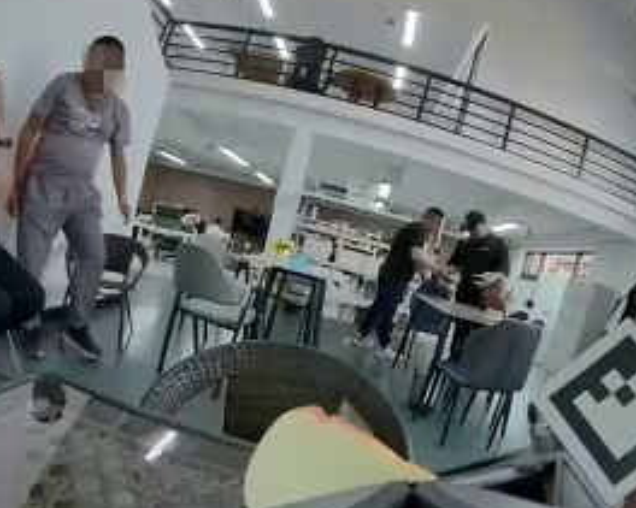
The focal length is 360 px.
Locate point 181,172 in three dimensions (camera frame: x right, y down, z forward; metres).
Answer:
(-3.211, -1.945, 8.639)

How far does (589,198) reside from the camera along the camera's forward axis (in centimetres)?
426.3

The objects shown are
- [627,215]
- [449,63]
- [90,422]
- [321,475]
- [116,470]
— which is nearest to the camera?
[321,475]

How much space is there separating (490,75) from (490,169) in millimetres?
1595

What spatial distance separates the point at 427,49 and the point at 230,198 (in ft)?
17.130

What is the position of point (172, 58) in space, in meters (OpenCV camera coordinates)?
(-2.256, -2.946, 5.296)

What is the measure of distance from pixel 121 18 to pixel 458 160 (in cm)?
394.0

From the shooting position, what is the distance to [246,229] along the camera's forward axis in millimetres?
8470

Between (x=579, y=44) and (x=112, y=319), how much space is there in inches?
272.83

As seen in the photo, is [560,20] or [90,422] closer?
[90,422]

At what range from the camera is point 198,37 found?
5333 millimetres

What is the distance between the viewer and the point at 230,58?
17.525ft

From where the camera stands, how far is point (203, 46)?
5.458 m

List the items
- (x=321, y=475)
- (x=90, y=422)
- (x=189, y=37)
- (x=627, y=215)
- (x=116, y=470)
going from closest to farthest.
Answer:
1. (x=321, y=475)
2. (x=116, y=470)
3. (x=90, y=422)
4. (x=627, y=215)
5. (x=189, y=37)

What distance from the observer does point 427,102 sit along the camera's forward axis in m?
4.970

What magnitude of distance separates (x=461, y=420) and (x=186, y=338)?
2204mm

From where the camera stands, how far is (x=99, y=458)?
0.361 m

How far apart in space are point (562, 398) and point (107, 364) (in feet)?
7.961

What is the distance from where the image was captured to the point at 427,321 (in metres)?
3.085

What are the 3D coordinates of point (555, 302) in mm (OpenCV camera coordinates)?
(3977, 735, 5240)

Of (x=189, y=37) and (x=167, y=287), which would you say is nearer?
(x=167, y=287)

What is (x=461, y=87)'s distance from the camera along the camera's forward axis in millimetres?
4790

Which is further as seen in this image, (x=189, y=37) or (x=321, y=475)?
(x=189, y=37)
